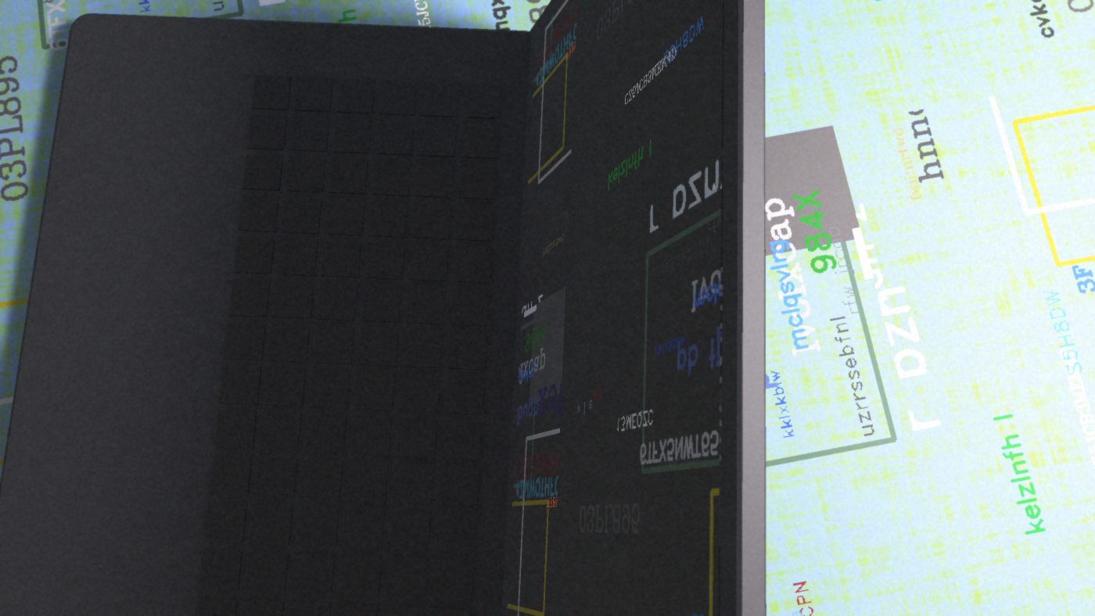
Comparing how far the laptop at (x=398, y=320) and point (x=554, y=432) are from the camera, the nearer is point (x=554, y=432).
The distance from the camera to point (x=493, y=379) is 17.5 inches.
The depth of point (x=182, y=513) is 17.0 inches.
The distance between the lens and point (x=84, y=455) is 17.2 inches.
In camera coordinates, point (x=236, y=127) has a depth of 18.4 inches.
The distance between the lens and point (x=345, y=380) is 17.4 inches.
